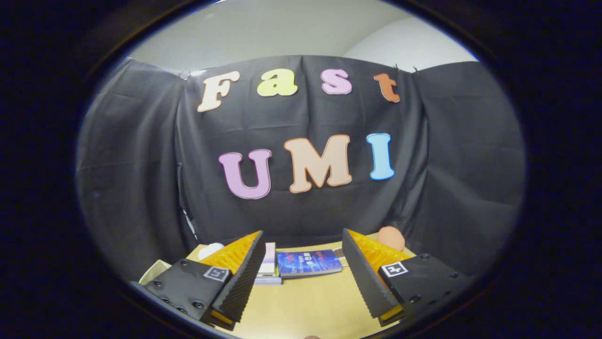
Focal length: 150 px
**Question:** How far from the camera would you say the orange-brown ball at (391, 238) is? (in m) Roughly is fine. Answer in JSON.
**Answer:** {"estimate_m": 0.58}

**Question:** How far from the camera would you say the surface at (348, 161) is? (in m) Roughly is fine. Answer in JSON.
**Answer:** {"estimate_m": 0.81}

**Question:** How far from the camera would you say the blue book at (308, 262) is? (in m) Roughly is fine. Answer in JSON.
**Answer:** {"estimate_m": 0.54}

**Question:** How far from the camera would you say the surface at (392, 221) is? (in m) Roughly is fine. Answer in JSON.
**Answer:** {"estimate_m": 0.86}

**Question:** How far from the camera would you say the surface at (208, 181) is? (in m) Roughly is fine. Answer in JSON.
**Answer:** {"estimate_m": 0.80}

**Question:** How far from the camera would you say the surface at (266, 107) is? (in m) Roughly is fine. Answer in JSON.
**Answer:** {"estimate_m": 0.73}

